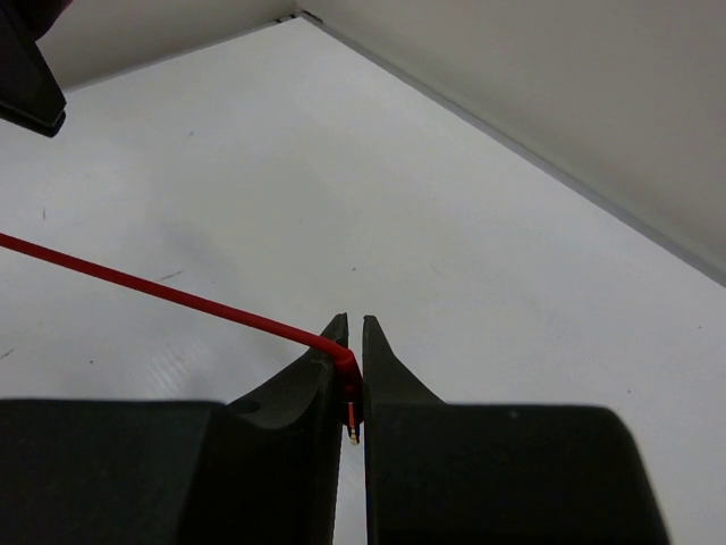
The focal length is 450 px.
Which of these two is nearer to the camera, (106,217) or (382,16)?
(106,217)

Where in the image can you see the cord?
(170, 295)

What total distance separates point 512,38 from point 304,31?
0.327 meters

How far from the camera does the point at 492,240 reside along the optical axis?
45.4 centimetres

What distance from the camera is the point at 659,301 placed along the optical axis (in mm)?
428

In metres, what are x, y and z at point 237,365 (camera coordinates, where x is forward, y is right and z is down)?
(0.347, -0.106, 0.075)

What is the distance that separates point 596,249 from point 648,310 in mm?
78

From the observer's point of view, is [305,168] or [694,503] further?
[305,168]

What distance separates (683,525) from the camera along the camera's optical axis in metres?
0.310

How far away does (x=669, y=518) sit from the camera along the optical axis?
1.023 ft

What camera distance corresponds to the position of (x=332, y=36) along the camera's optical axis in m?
0.670

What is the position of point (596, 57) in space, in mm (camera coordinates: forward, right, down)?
(449, 227, -216)

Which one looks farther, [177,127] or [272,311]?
[177,127]

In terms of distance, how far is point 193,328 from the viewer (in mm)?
361

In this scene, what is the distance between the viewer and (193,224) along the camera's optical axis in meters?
0.427

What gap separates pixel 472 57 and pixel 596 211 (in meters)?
0.245

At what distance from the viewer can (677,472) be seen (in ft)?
1.088

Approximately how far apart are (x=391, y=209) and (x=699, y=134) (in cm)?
30.2
